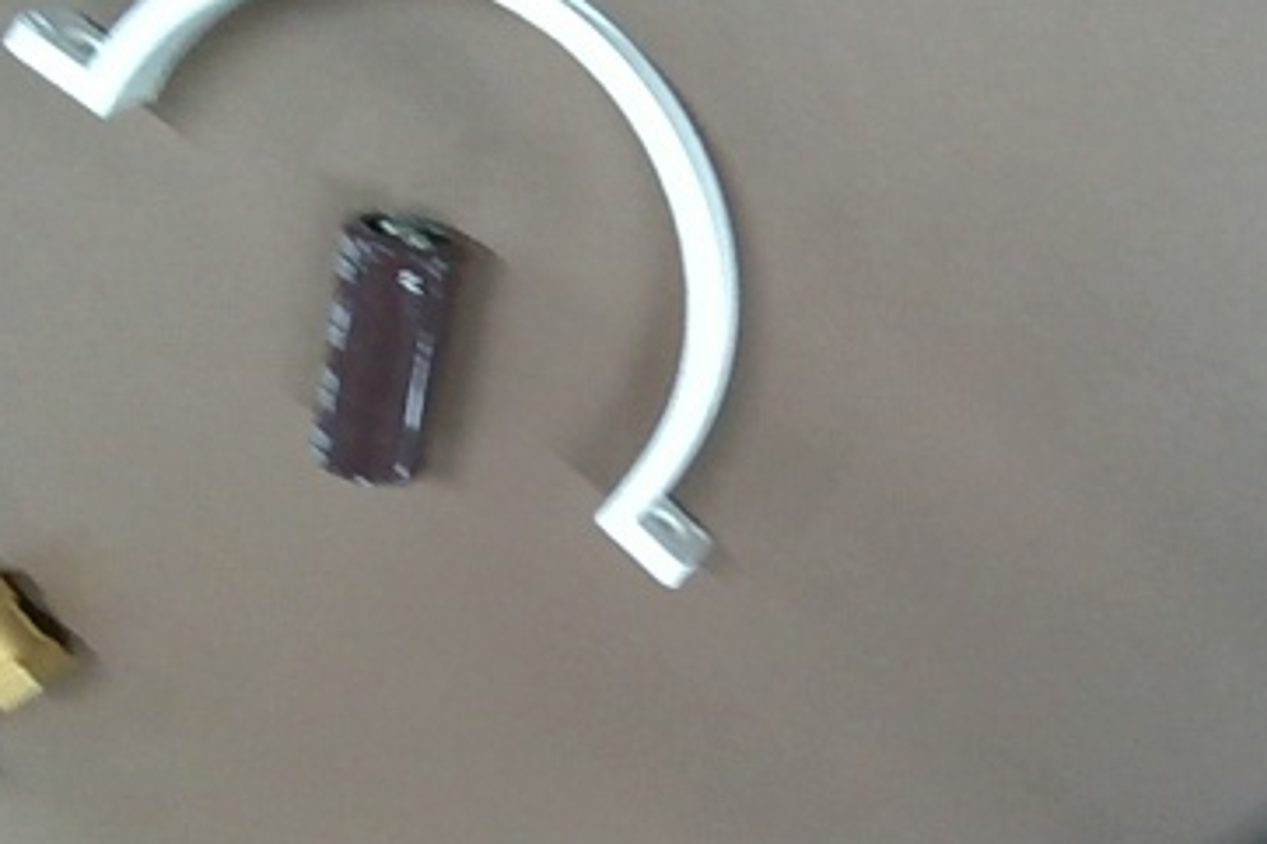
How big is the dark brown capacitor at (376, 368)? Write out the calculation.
True size ≈ 6.5 cm
Edges: (350, 476), (413, 218)
Size in pixels = √((413 − 350)² + (476 − 218)²) = 266 px
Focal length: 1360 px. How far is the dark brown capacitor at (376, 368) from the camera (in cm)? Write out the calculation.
Depth = focal length × true size / size in pixels = 1360 × 6.5 / 266 = 33.2 cm
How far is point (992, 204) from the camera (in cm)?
31.9
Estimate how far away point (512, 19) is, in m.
0.313
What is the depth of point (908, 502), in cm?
35.3
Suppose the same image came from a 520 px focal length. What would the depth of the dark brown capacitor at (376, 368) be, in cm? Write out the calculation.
Depth = focal length × true size / size in pixels = 520 × 6.5 / 266 = 12.7 cm
